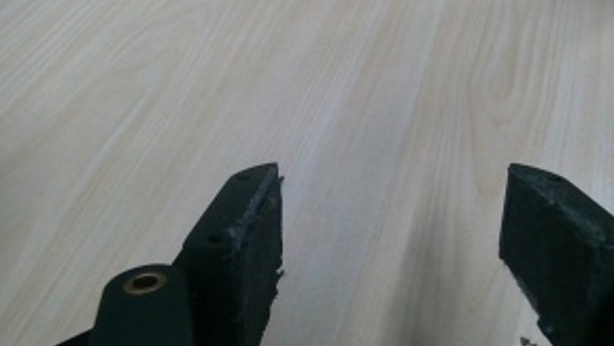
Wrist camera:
- the spot at pixel (234, 223) depth: 7.9 centimeters
- the spot at pixel (156, 217) depth: 18.0 centimeters
- camera-to-spot at pixel (132, 298) distance: 6.7 centimeters
- camera range to the spot at pixel (326, 5): 24.4 centimeters
- estimated depth of the spot at pixel (391, 173): 17.7 centimeters
- the spot at pixel (222, 56) z-depth: 23.0 centimeters
- viewer distance to the spot at pixel (277, 327): 14.9 centimeters
- the spot at pixel (234, 223) distance from the spot at pixel (391, 173): 10.8 centimeters
